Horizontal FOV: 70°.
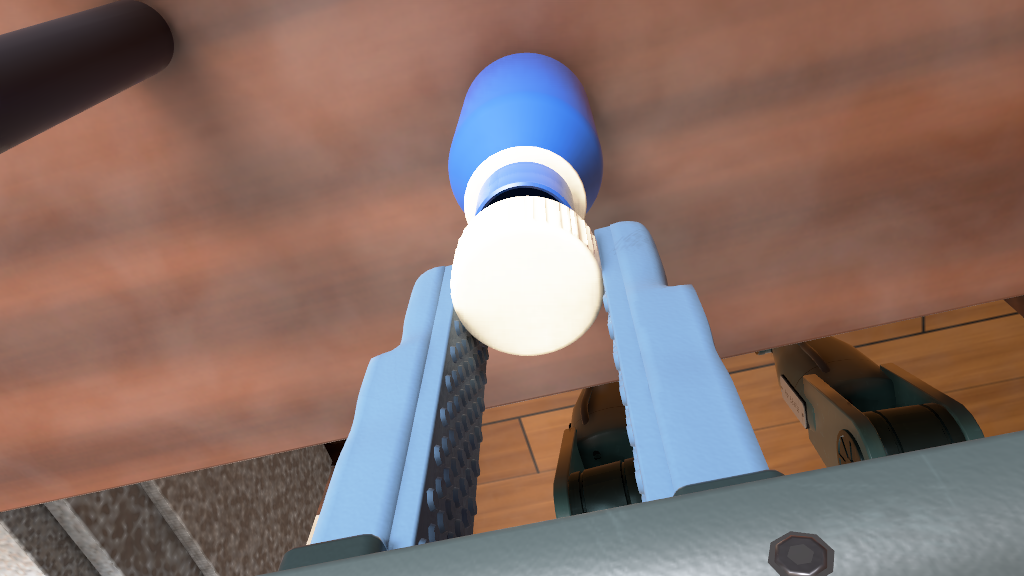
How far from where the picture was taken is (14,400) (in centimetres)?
29.2

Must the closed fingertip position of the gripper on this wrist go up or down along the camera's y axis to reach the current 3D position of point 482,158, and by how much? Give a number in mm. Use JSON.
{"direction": "up", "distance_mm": 30}

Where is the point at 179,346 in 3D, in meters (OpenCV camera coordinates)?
(-0.126, 0.022, 0.278)

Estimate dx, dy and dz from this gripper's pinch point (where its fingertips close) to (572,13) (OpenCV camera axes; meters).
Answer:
(0.012, -0.081, 0.064)

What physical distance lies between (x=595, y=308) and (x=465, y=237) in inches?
1.07

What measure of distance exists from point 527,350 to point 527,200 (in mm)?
28

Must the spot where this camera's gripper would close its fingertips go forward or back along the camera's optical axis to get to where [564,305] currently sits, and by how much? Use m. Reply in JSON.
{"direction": "back", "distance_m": 0.020}

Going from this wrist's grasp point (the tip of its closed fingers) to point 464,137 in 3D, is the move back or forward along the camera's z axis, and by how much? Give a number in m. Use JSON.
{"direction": "forward", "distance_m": 0.026}

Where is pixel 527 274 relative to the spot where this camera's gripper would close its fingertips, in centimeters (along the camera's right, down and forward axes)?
(-0.3, -0.2, -2.3)

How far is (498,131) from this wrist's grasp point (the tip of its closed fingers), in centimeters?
4.2

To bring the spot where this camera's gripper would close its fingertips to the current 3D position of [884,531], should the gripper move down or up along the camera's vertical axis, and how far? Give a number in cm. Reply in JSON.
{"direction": "down", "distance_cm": 1.9}

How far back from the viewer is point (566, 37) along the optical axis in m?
0.22

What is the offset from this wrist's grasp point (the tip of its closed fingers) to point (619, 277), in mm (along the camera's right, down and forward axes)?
(13, -1, -26)

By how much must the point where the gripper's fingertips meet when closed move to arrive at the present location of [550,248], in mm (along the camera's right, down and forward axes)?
(1, -6, -26)

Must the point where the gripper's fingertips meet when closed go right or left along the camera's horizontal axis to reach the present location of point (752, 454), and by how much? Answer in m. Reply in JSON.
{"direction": "right", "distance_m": 0.022}

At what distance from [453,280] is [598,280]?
26 millimetres

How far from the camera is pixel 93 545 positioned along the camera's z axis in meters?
0.50

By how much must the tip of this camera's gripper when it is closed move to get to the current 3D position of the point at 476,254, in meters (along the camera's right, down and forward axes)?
(-0.012, -0.005, -0.025)

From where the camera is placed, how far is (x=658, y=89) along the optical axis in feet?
0.75

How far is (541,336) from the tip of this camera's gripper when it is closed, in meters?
0.02
